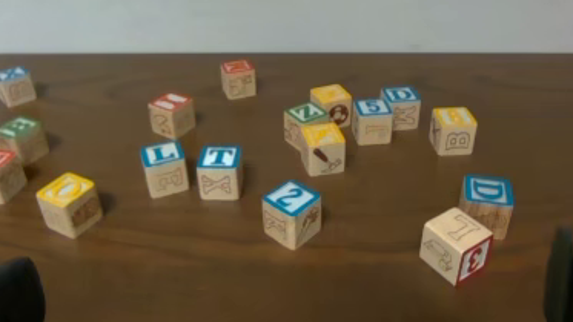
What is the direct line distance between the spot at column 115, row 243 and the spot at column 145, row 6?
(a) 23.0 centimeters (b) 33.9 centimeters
b
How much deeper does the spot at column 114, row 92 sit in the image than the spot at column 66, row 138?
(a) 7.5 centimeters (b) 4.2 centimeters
a
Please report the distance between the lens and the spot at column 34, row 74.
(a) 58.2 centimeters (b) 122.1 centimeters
a
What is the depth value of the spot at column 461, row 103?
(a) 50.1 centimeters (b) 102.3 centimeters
a
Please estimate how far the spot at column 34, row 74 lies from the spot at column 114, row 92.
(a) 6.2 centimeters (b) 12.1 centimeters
b
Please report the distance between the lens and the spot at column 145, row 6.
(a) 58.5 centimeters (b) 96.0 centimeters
a
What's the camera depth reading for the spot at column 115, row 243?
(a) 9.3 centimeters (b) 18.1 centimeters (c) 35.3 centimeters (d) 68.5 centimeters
c
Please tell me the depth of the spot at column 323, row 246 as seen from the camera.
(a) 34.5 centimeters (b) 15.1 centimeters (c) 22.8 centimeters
a
